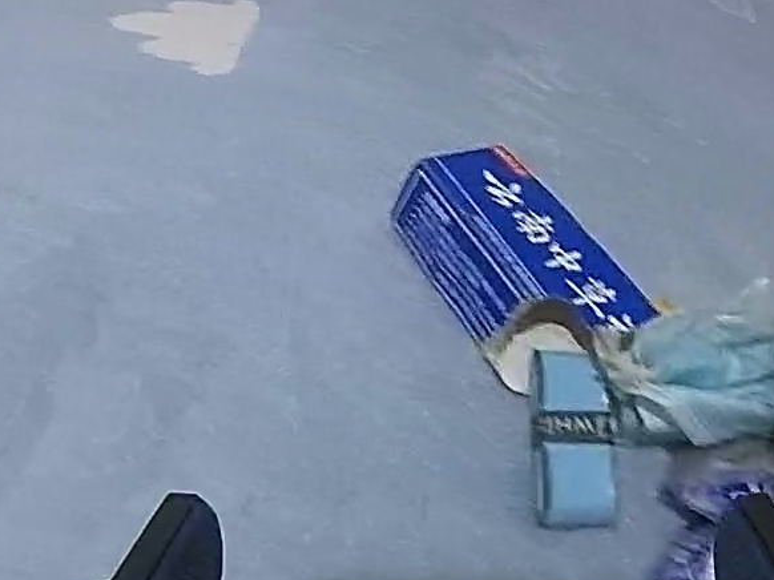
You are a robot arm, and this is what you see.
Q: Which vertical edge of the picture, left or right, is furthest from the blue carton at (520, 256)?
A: left
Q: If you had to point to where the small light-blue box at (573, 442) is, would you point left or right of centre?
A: right
